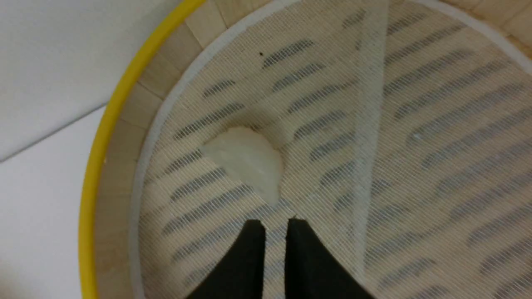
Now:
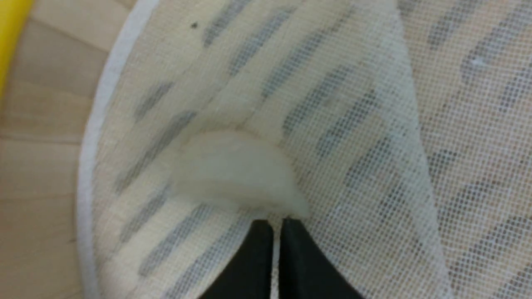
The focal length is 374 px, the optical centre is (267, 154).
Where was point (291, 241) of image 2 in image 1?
on the gripper
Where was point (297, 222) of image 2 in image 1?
on the gripper
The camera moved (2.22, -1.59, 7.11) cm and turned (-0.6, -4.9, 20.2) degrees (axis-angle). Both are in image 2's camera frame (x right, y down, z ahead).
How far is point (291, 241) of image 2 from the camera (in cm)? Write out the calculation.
Same point in image 1: it moves with the camera, so can't triangulate
Depth ≈ 9.9 cm
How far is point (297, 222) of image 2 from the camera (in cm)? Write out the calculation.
Same point in image 1: it moves with the camera, so can't triangulate
Depth ≈ 11.2 cm
